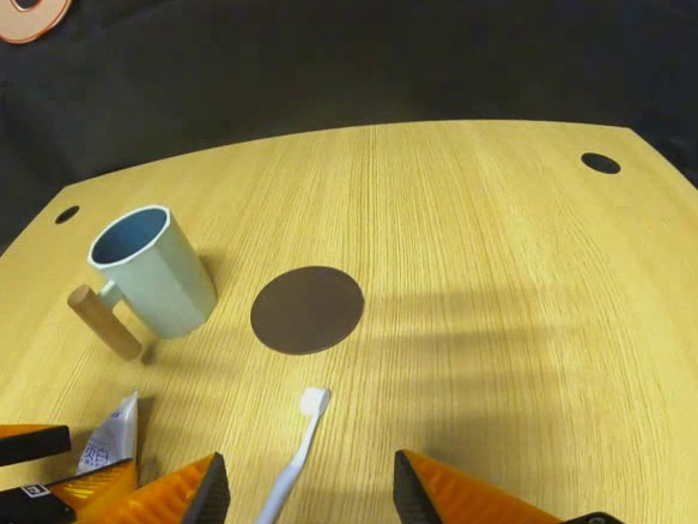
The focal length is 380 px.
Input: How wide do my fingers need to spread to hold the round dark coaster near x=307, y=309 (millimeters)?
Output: 95
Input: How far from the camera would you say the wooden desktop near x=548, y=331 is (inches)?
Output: 9.5
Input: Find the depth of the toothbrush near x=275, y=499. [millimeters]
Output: 206
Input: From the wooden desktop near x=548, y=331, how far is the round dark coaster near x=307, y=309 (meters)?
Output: 0.193
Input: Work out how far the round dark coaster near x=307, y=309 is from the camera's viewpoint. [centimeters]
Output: 31.0
